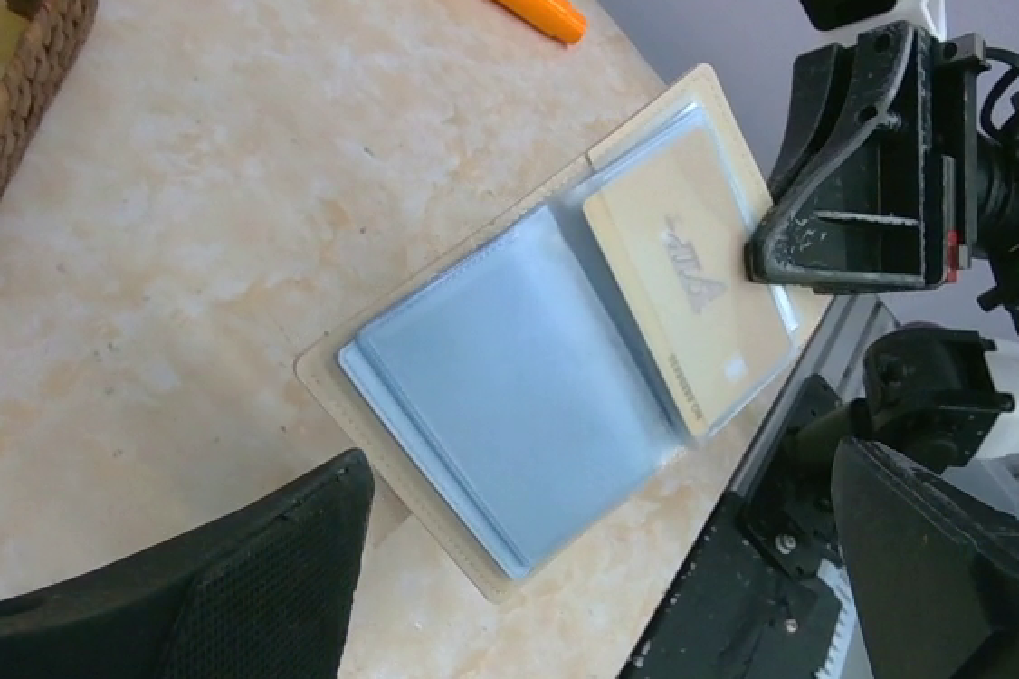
the gold card located at 666,223 longest visible dimension: 87 mm
